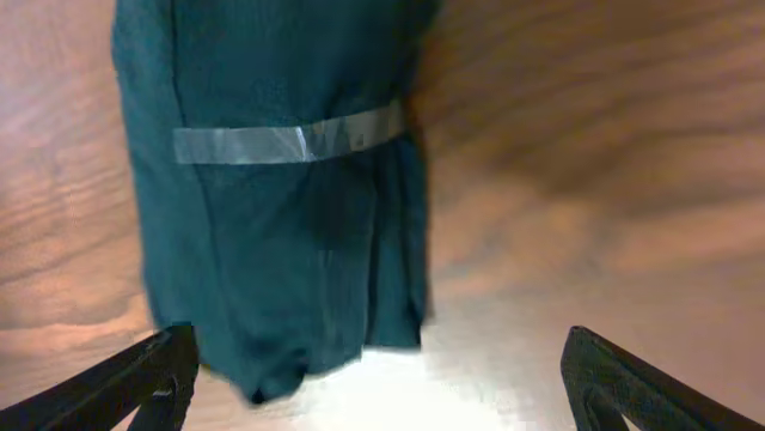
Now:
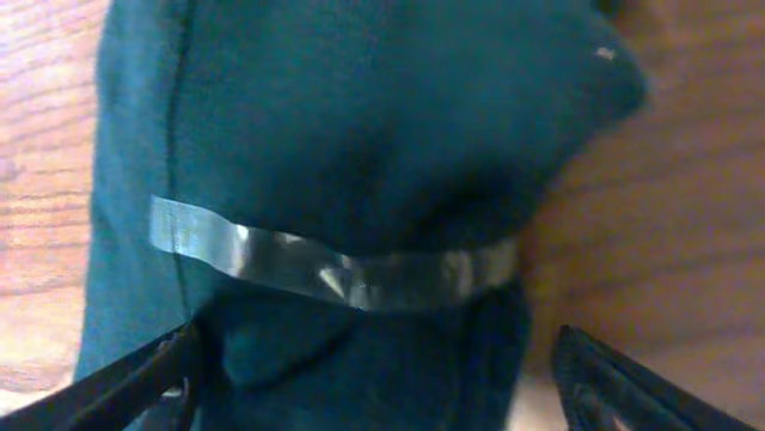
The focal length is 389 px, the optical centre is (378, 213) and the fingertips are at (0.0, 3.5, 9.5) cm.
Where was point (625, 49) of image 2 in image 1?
out of view
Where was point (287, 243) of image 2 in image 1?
[260, 132]
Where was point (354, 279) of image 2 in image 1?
[304, 142]
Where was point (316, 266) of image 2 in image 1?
[280, 141]
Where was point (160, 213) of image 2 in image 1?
[180, 140]
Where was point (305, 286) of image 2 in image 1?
[276, 157]
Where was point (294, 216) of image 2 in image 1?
[260, 114]
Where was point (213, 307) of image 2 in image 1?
[222, 194]
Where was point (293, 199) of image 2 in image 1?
[257, 104]
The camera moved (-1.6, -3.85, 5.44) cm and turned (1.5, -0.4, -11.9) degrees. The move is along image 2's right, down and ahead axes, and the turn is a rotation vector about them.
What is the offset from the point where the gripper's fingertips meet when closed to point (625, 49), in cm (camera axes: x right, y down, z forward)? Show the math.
Match in image 1: out of view, so can't triangulate
Estimated depth ≈ 9.1 cm
Right of the camera = (x - centre x) * depth / focal length = (625 - 378) * 9.1 / 389 = 5.8 cm
Down from the camera = (y - centre y) * depth / focal length = (49 - 213) * 9.1 / 389 = -3.8 cm
From the fingertips = (right, down, depth) - fingertips = (5.8, -3.8, 9.1) - (0.0, 3.5, 9.5) = (5.8, -7.3, -0.4) cm
Between the fingers? no
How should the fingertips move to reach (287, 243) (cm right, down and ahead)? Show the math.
Match in image 1: (260, 132)
Lens distortion: small
Without the rotation = (260, 132) rotated by (-1.5, 0.4, 11.9) degrees = (282, 121)
Parallax in y = 121 - 243 = -122 px
Pixels from centre = 121 - 213 = -92 px
Depth = (focal length * move down - pixels from centre * move ahead) / parallax = (389 * (-3.85) - (-92) * 5.44) / (-122) = (-1497.65 - (-500.48)) / (-122) = -997.17 / (-122) = 8.2 cm
Right of the camera = (x - centre x) * depth / focal length = (287 - 378) * 8.2 / 389 = -1.9 cm
Down from the camera = (y - centre y) * depth / focal length = (243 - 213) * 8.2 / 389 = 0.6 cm
From the fingertips = (right, down, depth) - fingertips = (-1.9, 0.6, 8.2) - (0.0, 3.5, 9.5) = (-1.9, -2.9, -1.3) cm
Between the fingers? no
